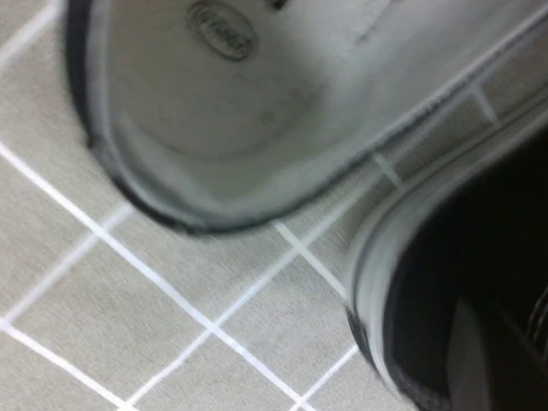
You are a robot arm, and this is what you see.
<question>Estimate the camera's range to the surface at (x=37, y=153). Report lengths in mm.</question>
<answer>around 144 mm</answer>
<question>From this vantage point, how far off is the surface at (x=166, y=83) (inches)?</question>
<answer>around 5.6 in</answer>
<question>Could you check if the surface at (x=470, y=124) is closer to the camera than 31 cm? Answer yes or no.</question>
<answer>yes</answer>
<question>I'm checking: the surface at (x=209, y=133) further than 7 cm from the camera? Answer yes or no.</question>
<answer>yes</answer>
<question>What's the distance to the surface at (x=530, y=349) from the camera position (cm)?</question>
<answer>around 9.1 cm</answer>
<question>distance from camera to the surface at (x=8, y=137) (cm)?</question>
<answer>around 14.1 cm</answer>
